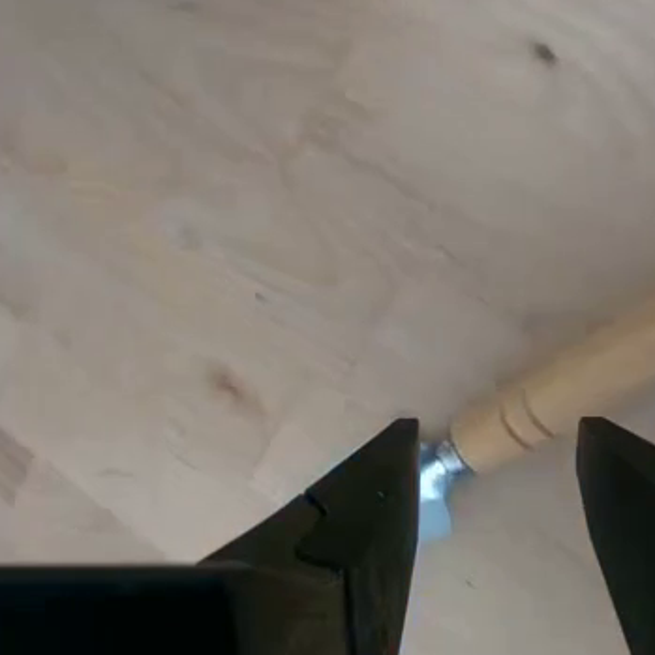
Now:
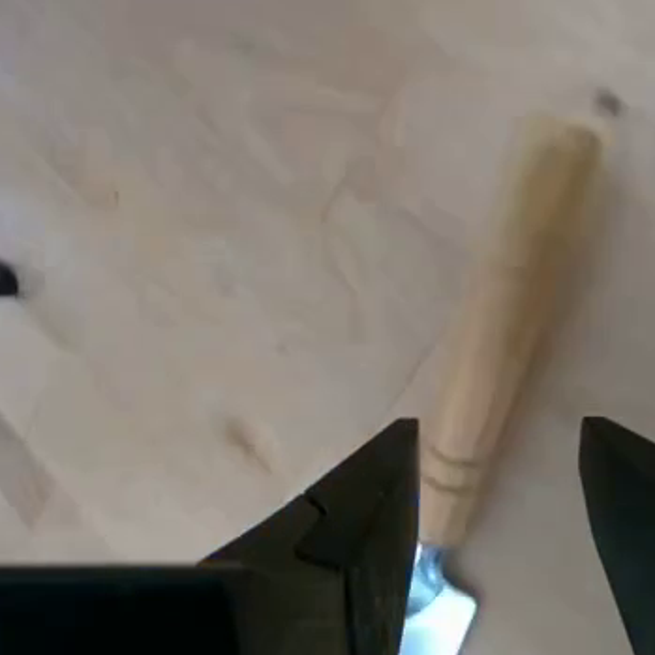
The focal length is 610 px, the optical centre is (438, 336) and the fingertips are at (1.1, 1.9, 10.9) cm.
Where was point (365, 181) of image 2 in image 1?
[325, 135]
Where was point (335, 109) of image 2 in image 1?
[288, 68]
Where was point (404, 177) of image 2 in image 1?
[367, 130]
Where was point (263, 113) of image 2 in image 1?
[214, 75]
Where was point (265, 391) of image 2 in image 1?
[246, 338]
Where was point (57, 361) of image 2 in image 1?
[16, 334]
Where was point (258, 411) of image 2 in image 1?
[239, 358]
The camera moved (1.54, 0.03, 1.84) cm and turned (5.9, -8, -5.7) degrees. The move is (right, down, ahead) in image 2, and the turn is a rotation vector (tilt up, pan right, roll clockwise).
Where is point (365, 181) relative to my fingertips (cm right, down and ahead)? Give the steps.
Match in image 1: (325, 135)
Lens distortion: small
Without the rotation = (325, 135) rotated by (-5.9, 8, 5.7) degrees = (430, 199)
Disparity in x = 430 - 365 = 65 px
Pixels from centre = 430 - 438 = -8 px
Depth = (focal length * move right - pixels from centre * move ahead) / disparity = (610 * 1.54 - (-8) * 1.84) / 65 = (939.4 - (-14.72)) / 65 = 954.12 / 65 = 14.7 cm
Right of the camera = (x - centre x) * depth / focal length = (365 - 438) * 14.7 / 610 = -1.8 cm
Down from the camera = (y - centre y) * depth / focal length = (181 - 336) * 14.7 / 610 = -3.7 cm
From the fingertips = (right, down, depth) - fingertips = (-1.8, -3.7, 14.7) - (1.1, 1.9, 10.9) = (-2.9, -5.6, 3.8) cm
Between the fingers? no
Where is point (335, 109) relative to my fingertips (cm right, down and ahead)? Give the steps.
Match in image 1: (288, 68)
Lens distortion: small
Without the rotation = (288, 68) rotated by (-5.9, 8, 5.7) degrees = (402, 136)
Disparity in x = 402 - 335 = 67 px
Pixels from centre = 402 - 438 = -36 px
Depth = (focal length * move right - pixels from centre * move ahead) / disparity = (610 * 1.54 - (-36) * 1.84) / 67 = (939.4 - (-66.24)) / 67 = 1005.64 / 67 = 15.0 cm
Right of the camera = (x - centre x) * depth / focal length = (335 - 438) * 15.0 / 610 = -2.5 cm
Down from the camera = (y - centre y) * depth / focal length = (109 - 336) * 15.0 / 610 = -5.6 cm
From the fingertips = (right, down, depth) - fingertips = (-2.5, -5.6, 15.0) - (1.1, 1.9, 10.9) = (-3.6, -7.5, 4.1) cm
Between the fingers? no
